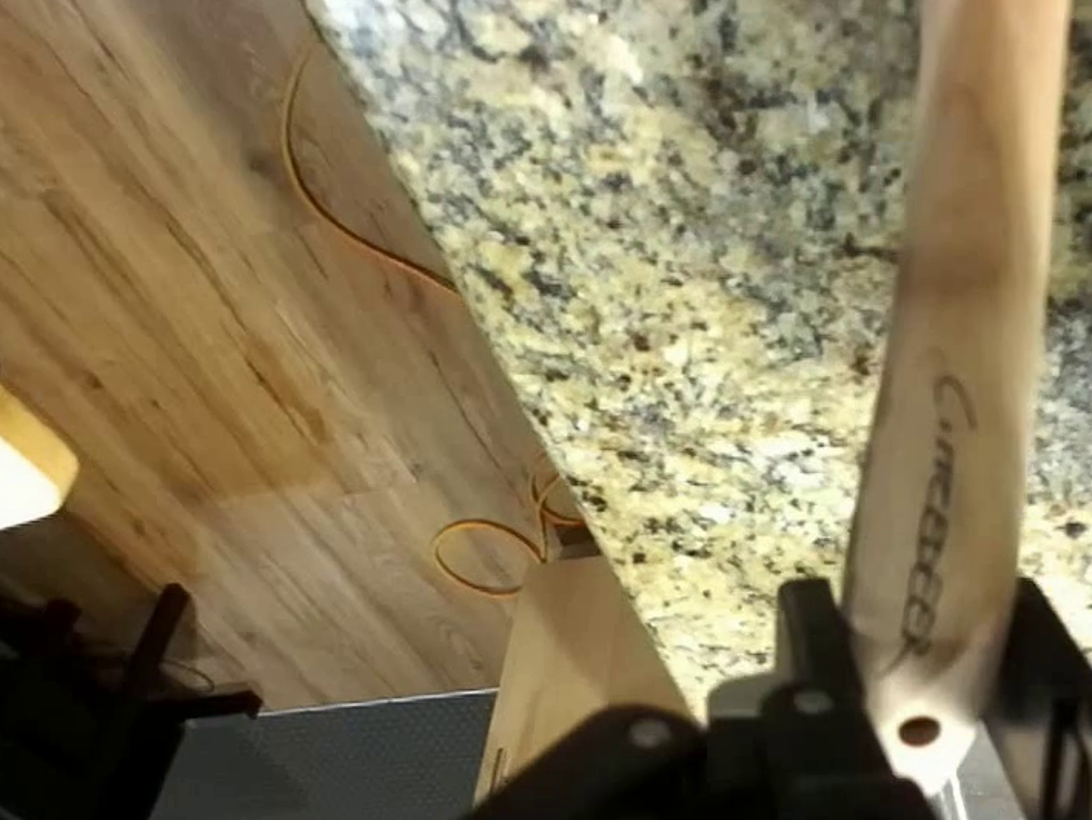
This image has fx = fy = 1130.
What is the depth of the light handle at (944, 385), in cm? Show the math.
Real span ≈ 2.0 cm
Endpoints: (882, 377), (1036, 399)
Span in the image = √((1036 − 882)² + (399 − 377)²) = 156 px
Depth = focal length × real span ÷ span in the image = 1130 × 2.0 ÷ 156 = 14.5 cm
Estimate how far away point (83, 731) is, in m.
2.03
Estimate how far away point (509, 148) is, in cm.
32.6
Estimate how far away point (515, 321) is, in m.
0.38
